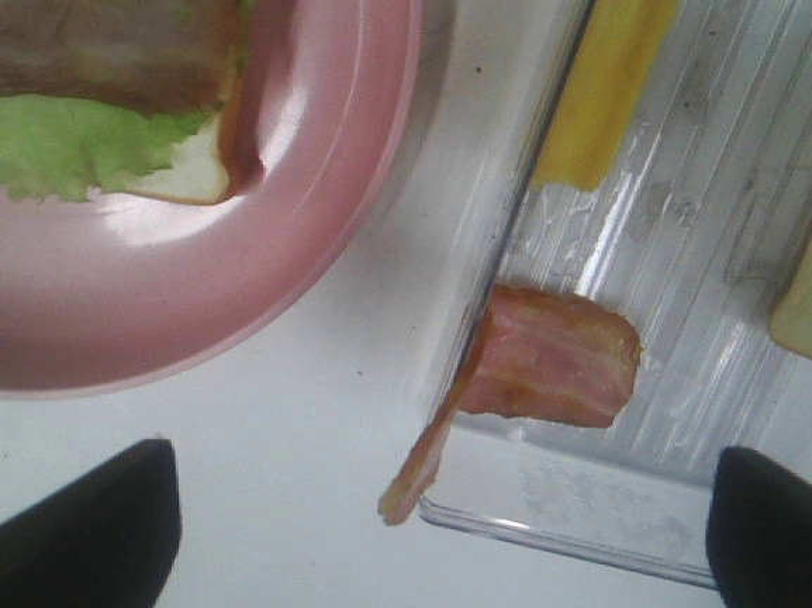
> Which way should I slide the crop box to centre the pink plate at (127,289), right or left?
left
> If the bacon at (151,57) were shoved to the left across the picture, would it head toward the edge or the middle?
the edge
